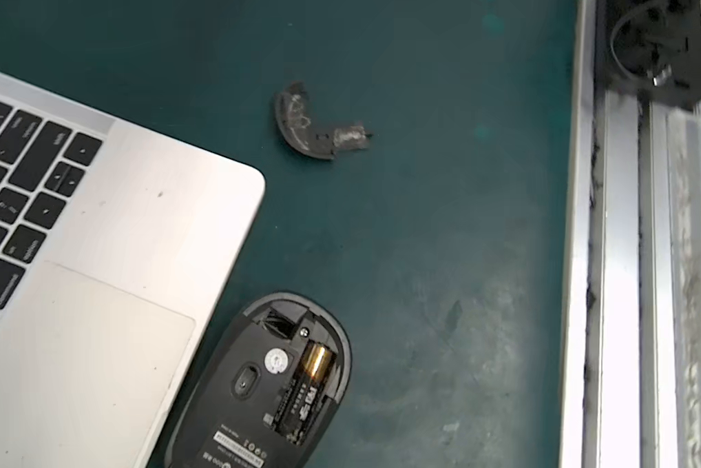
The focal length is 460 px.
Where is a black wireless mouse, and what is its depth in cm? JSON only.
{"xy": [266, 399], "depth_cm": 19.8}
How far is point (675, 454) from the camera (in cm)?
23.0
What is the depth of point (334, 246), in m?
0.26
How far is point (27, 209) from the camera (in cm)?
24.3
